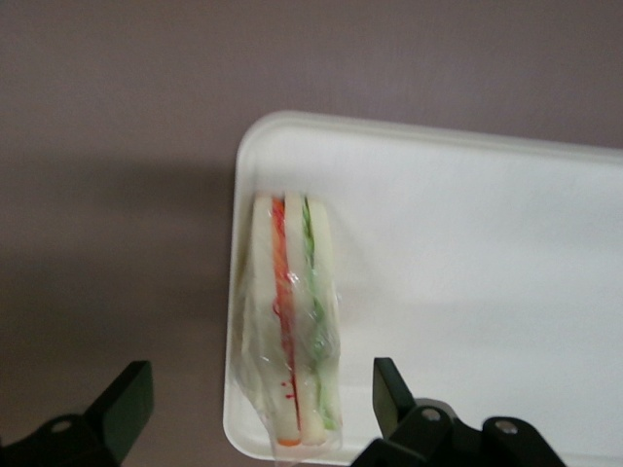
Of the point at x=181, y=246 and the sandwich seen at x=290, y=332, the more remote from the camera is the point at x=181, y=246.
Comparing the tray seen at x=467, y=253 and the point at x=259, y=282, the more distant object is the tray seen at x=467, y=253.
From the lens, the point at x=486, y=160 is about 26.0cm away.
